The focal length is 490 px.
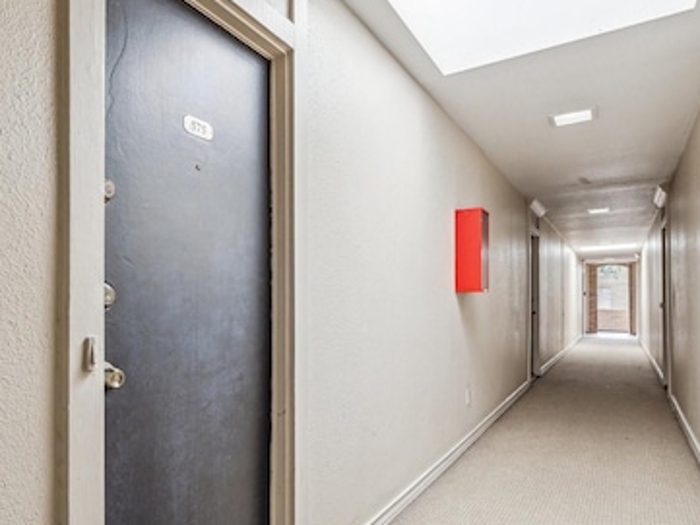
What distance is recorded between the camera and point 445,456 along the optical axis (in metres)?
3.19

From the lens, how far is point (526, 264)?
6.43m

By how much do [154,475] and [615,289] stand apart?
1673 centimetres

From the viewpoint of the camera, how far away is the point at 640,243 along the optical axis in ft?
35.7

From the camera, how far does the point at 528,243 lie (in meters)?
6.58

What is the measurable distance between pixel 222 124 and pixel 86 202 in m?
0.62

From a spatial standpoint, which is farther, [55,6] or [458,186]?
[458,186]

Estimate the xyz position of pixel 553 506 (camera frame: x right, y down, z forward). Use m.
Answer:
(1.02, 1.27, 2.64)

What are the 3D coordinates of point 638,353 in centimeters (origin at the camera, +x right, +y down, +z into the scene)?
(516, 173, 984)

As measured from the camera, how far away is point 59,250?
935mm

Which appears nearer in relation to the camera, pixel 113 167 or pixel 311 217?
pixel 113 167

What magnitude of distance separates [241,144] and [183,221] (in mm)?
381

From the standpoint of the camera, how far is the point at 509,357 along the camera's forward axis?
5.25 metres

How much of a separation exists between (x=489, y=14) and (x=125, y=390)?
246 cm

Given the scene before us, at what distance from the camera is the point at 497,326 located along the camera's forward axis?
4.77 m

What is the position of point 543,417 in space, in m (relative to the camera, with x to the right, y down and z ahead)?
(1.69, 1.42, 4.66)

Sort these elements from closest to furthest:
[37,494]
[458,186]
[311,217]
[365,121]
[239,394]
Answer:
[37,494] → [239,394] → [311,217] → [365,121] → [458,186]

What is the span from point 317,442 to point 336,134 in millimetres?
1219

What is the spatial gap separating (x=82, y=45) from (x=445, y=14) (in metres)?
2.12

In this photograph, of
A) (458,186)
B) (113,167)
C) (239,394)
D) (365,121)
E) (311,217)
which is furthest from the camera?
(458,186)

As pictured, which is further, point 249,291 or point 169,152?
point 249,291

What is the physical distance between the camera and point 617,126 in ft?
12.8

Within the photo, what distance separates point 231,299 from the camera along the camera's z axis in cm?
150
